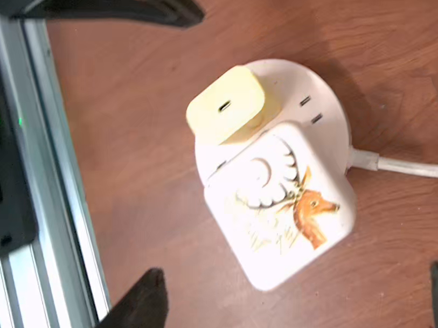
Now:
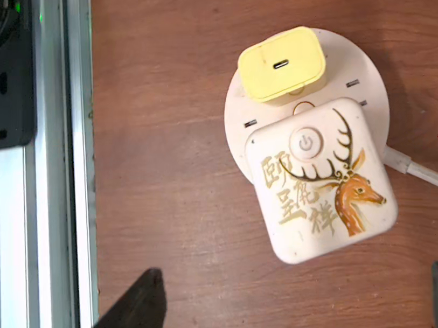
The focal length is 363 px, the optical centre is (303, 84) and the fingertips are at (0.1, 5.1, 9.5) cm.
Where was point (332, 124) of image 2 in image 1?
[275, 149]
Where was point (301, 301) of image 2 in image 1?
[315, 320]
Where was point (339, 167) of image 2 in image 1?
[290, 188]
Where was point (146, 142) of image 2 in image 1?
[139, 209]
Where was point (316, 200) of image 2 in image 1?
[277, 224]
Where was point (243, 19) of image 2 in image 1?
[199, 68]
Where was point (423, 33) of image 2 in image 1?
[364, 33]
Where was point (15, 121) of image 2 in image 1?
[16, 224]
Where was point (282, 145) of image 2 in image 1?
[235, 182]
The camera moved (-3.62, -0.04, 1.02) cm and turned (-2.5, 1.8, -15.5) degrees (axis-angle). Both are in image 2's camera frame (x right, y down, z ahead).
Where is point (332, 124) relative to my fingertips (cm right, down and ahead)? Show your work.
Match in image 1: (275, 149)
Lens distortion: small
With the camera's turn undone = (275, 149) rotated by (2.5, -1.8, 15.5) degrees = (250, 122)
Parallax in x = 250 - 332 = -82 px
Pixels from centre = 250 - 303 = -53 px
Depth = (focal length * move right - pixels from centre * move ahead) / parallax = (363 * (-3.62) - (-53) * 1.02) / (-82) = (-1314.06 - (-54.06)) / (-82) = -1260 / (-82) = 15.4 cm
Right of the camera = (x - centre x) * depth / focal length = (332 - 303) * 15.4 / 363 = 1.2 cm
Down from the camera = (y - centre y) * depth / focal length = (124 - 84) * 15.4 / 363 = 1.7 cm
From the fingertips = (right, down, depth) - fingertips = (1.2, 1.7, 15.4) - (0.1, 5.1, 9.5) = (1.1, -3.4, 5.9) cm
Between the fingers? no
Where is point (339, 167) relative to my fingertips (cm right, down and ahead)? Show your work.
Match in image 1: (290, 188)
Lens distortion: small
With the camera's turn undone = (290, 188) rotated by (2.5, -1.8, 15.5) degrees = (254, 163)
Parallax in x = 254 - 339 = -85 px
Pixels from centre = 254 - 303 = -49 px
Depth = (focal length * move right - pixels from centre * move ahead) / parallax = (363 * (-3.62) - (-49) * 1.02) / (-85) = (-1314.06 - (-49.98)) / (-85) = -1264.08 / (-85) = 14.9 cm
Right of the camera: about 1.4 cm
Down from the camera: about 3.2 cm
From the fingertips = (right, down, depth) - fingertips = (1.4, 3.2, 14.9) - (0.1, 5.1, 9.5) = (1.3, -1.9, 5.4) cm
Between the fingers? no
